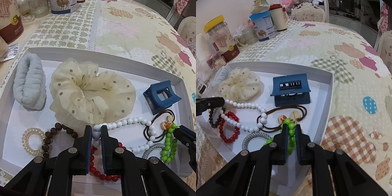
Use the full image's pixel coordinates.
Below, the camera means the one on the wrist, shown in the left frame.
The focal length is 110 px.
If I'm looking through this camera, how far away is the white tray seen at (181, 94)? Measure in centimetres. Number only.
20.3
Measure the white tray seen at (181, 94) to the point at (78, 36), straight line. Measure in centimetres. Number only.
28.1
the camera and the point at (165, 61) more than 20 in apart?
No
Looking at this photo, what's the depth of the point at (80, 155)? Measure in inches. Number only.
3.0
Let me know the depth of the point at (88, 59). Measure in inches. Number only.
7.7
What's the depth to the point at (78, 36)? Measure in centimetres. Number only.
24.5
